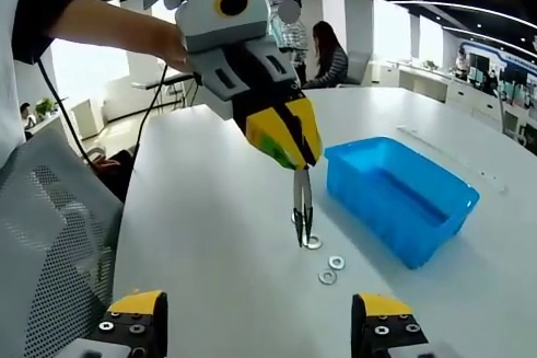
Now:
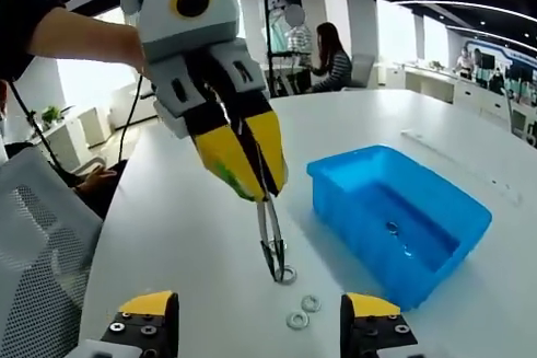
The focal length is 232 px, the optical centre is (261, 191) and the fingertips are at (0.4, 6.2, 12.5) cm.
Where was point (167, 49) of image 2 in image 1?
[210, 43]
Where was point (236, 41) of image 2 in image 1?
[267, 37]
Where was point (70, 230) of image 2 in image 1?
[89, 211]
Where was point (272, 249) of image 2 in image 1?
[303, 216]
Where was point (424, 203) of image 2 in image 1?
[421, 185]
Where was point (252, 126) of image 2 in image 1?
[291, 109]
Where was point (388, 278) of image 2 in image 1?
[395, 244]
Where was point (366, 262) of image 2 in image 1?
[376, 231]
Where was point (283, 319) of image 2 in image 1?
[313, 276]
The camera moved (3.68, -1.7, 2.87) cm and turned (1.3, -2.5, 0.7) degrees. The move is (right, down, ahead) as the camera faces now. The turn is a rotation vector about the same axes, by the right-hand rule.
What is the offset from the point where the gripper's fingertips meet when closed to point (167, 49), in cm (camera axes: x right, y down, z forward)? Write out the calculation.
In image 1: (210, 43)
Lens distortion: too large to triangulate
Estimated depth ≈ 13.4 cm
Right of the camera ≈ -6.8 cm
Down from the camera ≈ -10.2 cm
From the fingertips = (right, down, depth) - fingertips = (-6.8, -10.2, 13.4) - (0.4, 6.2, 12.5) = (-7.2, -16.4, 0.9) cm
Would closing now pinch that exact spot? no
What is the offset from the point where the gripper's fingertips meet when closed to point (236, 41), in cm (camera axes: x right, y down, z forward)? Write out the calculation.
In image 1: (267, 37)
Lens distortion: too large to triangulate
Estimated depth ≈ 15.5 cm
Right of the camera ≈ -2.0 cm
Down from the camera ≈ -12.0 cm
From the fingertips = (right, down, depth) - fingertips = (-2.0, -12.0, 15.5) - (0.4, 6.2, 12.5) = (-2.4, -18.2, 3.0) cm
Would closing now pinch that exact spot? no
